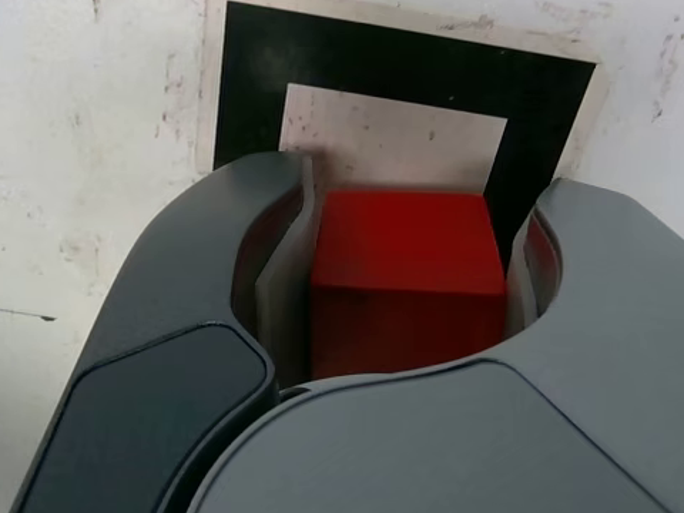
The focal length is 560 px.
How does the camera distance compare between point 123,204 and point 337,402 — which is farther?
point 123,204

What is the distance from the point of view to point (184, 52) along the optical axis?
0.464 feet

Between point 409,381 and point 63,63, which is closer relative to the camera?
point 409,381

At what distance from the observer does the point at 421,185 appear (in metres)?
0.164

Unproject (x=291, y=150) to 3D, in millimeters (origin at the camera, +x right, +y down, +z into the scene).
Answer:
(-14, -30, 157)

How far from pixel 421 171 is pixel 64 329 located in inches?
5.15

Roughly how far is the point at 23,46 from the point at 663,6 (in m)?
0.165

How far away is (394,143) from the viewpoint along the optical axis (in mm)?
157

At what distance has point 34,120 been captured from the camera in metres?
0.149

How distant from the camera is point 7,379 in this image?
0.645ft

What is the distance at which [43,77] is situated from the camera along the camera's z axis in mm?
143

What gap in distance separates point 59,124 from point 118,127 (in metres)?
0.017

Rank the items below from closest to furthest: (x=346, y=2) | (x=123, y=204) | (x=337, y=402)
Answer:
(x=337, y=402) < (x=346, y=2) < (x=123, y=204)

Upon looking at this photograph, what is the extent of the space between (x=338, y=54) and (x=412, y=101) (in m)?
0.024

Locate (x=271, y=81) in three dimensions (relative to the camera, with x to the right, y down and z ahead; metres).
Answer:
(-0.019, -0.047, 0.147)

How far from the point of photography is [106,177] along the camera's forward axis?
158 millimetres

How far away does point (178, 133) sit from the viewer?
153mm

